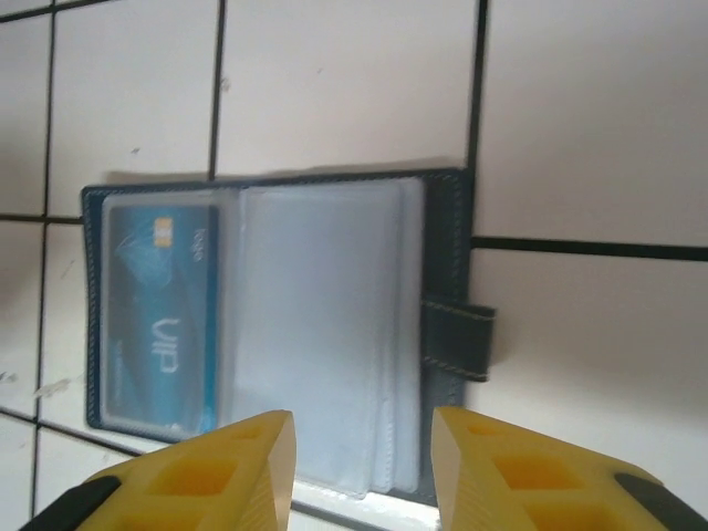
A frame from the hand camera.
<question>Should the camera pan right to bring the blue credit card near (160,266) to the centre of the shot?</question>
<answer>No</answer>
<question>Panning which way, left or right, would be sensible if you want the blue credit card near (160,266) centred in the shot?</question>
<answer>Left</answer>
